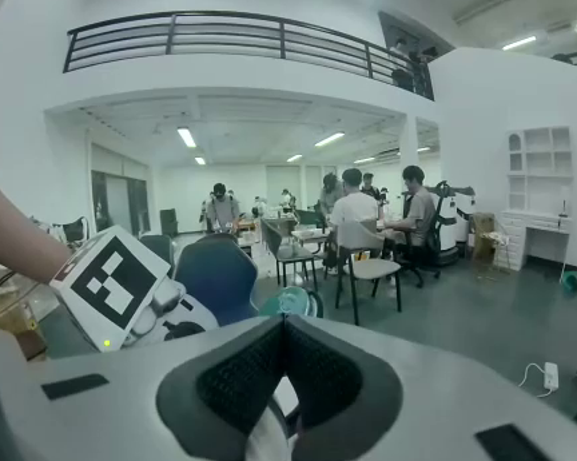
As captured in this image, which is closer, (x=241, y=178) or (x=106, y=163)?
(x=106, y=163)

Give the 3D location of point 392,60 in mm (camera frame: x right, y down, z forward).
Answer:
(2184, -3464, 3072)

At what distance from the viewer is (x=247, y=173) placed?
639.4cm

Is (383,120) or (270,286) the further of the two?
(383,120)

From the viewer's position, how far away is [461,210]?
2765 millimetres

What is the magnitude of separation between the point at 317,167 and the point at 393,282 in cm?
528.2

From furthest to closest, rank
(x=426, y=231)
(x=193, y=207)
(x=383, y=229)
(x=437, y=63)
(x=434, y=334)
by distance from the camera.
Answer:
(x=193, y=207) → (x=437, y=63) → (x=383, y=229) → (x=426, y=231) → (x=434, y=334)

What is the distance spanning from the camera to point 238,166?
626.8 cm

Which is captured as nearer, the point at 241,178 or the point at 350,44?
the point at 350,44

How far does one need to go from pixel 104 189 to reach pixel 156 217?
2331 millimetres

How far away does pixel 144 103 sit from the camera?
8.087ft

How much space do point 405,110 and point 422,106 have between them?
633mm

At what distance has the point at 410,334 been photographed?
1467 mm

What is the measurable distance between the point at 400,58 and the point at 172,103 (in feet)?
15.170

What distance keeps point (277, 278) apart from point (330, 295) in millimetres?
878

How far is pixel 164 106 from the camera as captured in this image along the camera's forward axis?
8.886ft

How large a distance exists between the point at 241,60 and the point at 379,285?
3425 mm

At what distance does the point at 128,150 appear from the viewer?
160.84 inches

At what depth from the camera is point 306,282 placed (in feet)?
8.641

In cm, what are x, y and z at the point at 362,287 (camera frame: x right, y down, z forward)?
(91.1, 71.7, 238.7)

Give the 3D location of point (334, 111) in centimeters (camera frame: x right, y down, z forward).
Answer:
(96.0, -242.5, 366.2)

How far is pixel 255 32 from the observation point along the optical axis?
7.195 ft

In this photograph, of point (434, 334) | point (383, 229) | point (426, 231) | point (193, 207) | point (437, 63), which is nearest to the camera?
point (434, 334)
